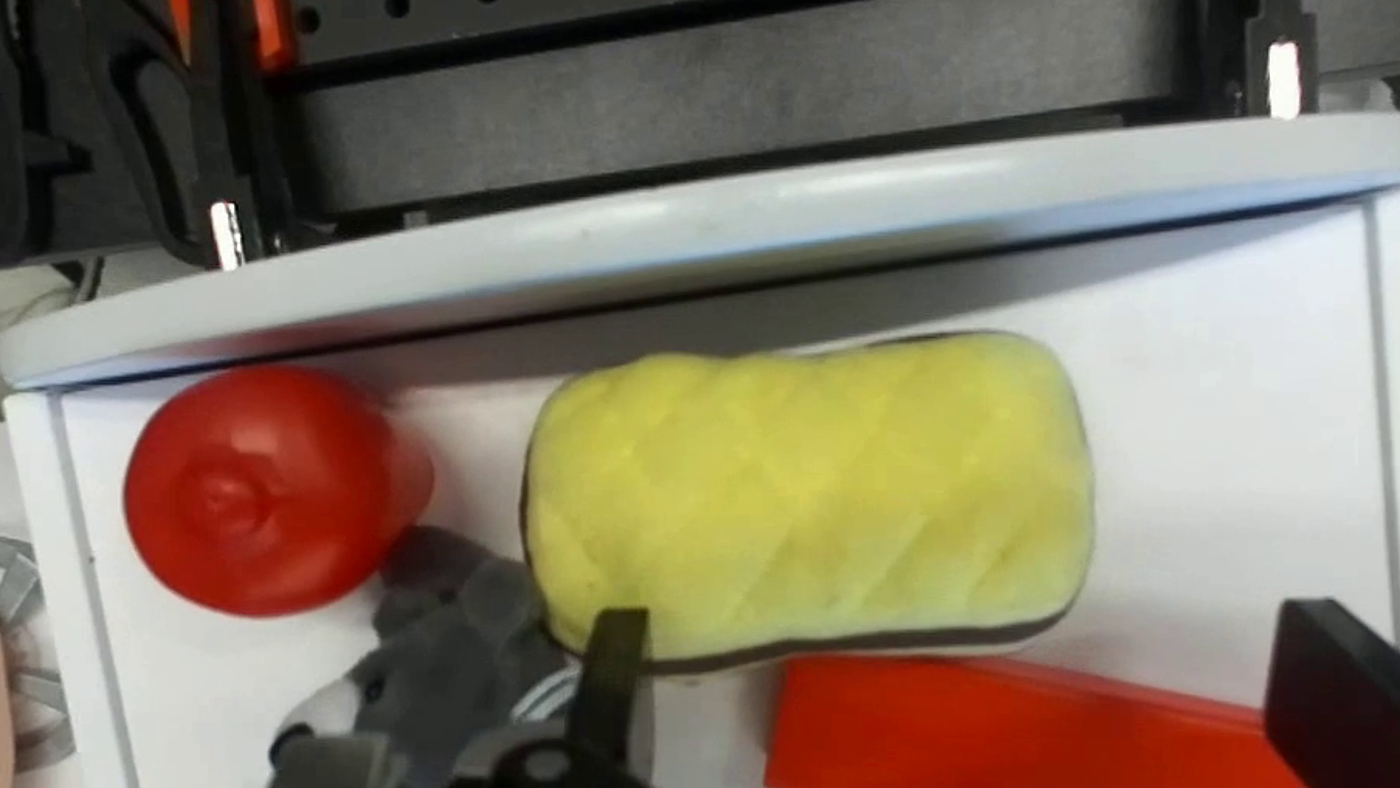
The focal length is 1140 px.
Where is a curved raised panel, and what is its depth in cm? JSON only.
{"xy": [732, 247], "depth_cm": 15.5}
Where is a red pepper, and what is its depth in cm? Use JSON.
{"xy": [250, 487], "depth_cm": 16.7}
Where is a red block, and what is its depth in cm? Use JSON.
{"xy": [1033, 768], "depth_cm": 19.7}
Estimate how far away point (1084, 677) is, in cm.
20.3
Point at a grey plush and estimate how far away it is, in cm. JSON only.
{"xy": [445, 650], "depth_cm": 16.6}
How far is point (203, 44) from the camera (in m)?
0.295
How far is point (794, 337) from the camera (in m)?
0.203
